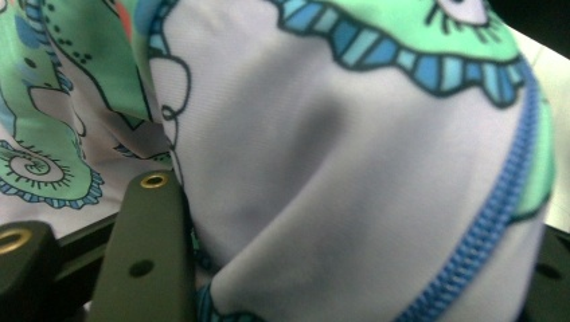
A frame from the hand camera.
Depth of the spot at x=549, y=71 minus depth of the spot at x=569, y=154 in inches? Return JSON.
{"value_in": 2.2}
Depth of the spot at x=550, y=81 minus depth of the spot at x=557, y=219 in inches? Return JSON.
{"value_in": 3.4}
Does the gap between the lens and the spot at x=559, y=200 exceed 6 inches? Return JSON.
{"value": true}
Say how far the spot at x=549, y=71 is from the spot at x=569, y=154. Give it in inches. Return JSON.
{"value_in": 5.2}
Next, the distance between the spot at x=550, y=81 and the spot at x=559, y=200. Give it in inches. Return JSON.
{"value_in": 7.1}
